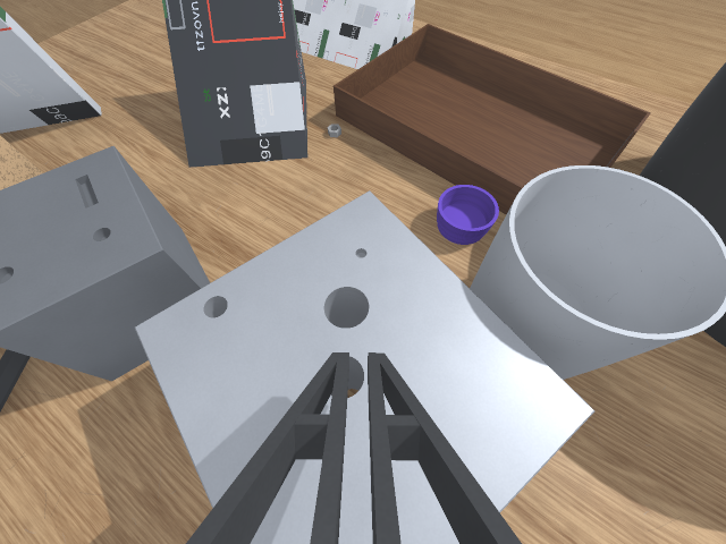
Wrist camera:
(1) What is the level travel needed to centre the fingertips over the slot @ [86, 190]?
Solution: 14.6 cm
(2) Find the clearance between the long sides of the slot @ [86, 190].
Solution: 0.5 cm
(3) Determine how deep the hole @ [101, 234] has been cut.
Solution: 0.4 cm
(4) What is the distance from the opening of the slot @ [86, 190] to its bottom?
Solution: 0.3 cm
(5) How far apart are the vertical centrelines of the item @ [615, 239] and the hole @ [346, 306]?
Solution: 9.7 cm
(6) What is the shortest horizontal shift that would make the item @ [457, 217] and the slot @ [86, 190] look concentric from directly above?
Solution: 18.9 cm
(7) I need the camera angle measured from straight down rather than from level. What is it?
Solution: 29 degrees
